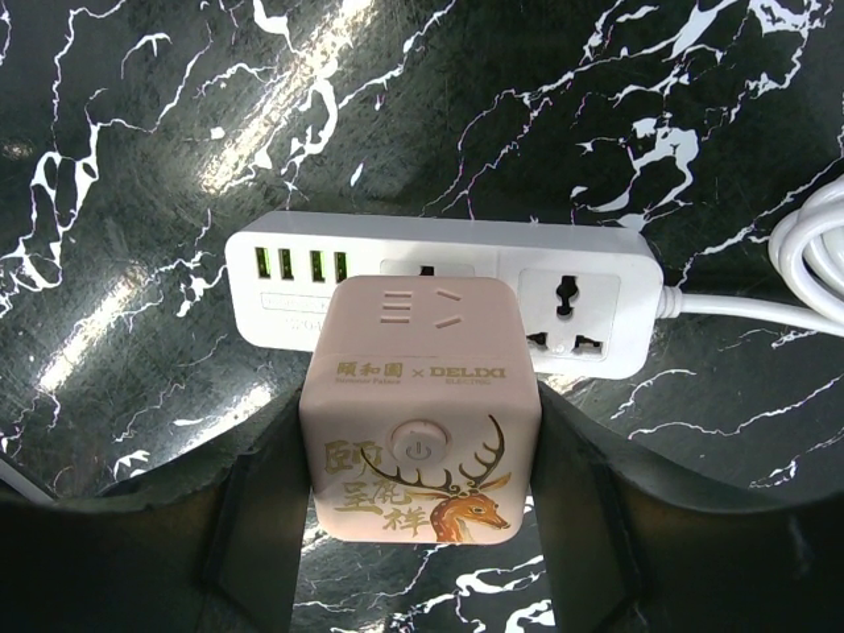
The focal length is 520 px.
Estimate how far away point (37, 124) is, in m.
0.22
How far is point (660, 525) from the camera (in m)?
0.06
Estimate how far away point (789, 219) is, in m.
0.18
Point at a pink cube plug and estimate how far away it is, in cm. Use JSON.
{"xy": [420, 396], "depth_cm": 11.4}
